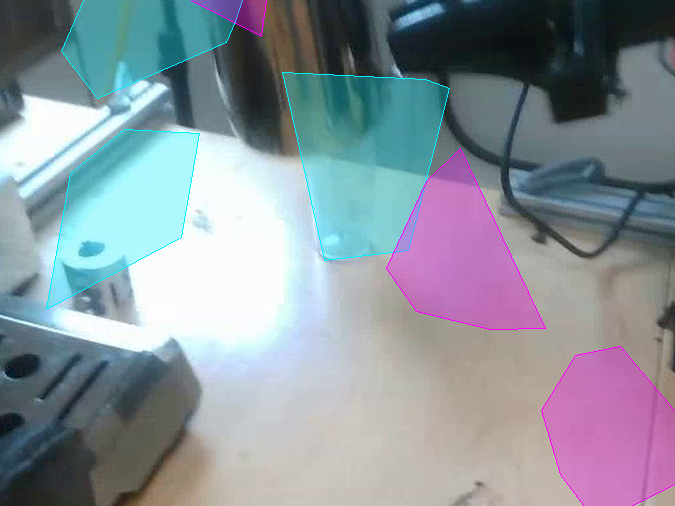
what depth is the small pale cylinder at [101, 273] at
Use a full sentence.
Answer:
The z-distance from the camera to the small pale cylinder at [101, 273] is 522mm.
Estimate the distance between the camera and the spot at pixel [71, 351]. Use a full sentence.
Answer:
Relative to the camera, the spot at pixel [71, 351] sits at a depth of 429mm.
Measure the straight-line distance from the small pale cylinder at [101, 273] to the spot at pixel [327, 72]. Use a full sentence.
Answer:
Measured point to point, the small pale cylinder at [101, 273] and the spot at pixel [327, 72] are 240mm apart.
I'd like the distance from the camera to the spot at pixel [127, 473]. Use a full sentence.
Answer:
In camera coordinates, the spot at pixel [127, 473] has a depth of 400mm.
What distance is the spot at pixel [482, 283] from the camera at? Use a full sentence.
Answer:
The spot at pixel [482, 283] appears at a camera distance of 563mm.
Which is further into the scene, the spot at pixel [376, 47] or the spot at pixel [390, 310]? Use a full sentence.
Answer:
Looking at the spot at pixel [376, 47] and the spot at pixel [390, 310], the one further back is the spot at pixel [390, 310].
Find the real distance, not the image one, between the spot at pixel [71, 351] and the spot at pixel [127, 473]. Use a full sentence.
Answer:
A straight line from the spot at pixel [71, 351] to the spot at pixel [127, 473] would be 74mm long.
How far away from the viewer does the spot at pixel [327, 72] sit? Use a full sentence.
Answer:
The camera depth at the spot at pixel [327, 72] is 358mm.
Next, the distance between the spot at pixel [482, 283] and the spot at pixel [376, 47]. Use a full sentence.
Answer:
The spot at pixel [482, 283] and the spot at pixel [376, 47] are 242mm apart.
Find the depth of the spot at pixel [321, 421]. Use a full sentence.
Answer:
Looking through the camera, the spot at pixel [321, 421] is about 462mm away.
